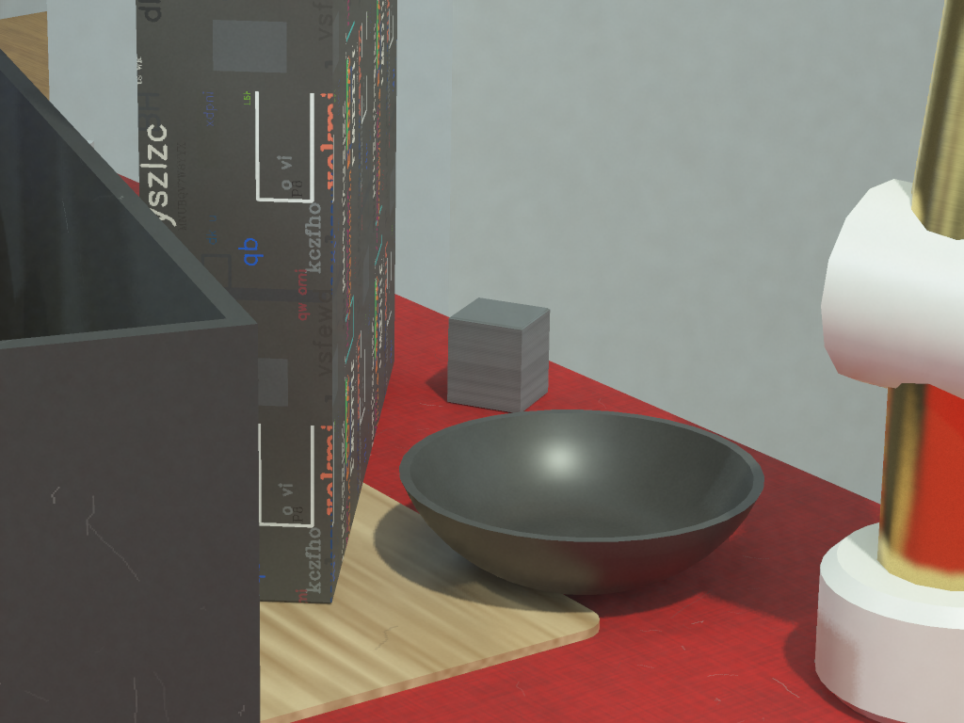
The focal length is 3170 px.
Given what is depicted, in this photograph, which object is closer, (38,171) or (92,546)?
(92,546)

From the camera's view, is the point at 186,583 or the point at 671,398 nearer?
the point at 186,583

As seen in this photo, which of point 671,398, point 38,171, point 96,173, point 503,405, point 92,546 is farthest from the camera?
point 671,398

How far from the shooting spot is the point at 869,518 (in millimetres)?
930

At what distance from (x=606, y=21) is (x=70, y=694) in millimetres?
2014

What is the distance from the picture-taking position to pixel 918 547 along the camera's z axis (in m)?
0.791

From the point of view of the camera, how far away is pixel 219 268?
2.713ft

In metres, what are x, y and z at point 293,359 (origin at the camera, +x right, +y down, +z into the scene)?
(-0.050, -0.001, 0.834)

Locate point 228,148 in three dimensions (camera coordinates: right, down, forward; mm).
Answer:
(-65, -55, 816)

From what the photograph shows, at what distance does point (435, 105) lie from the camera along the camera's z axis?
103.44 inches

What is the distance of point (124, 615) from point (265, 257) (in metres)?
0.140

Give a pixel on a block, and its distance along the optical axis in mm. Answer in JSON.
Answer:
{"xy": [498, 355], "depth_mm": 1004}

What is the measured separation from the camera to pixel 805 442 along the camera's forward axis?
9.782ft

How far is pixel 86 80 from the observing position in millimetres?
3082

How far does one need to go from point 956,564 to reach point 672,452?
14.2 centimetres

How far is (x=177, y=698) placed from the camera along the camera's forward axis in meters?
0.727

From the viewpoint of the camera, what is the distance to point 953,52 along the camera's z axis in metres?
0.768

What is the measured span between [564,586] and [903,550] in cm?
10.2
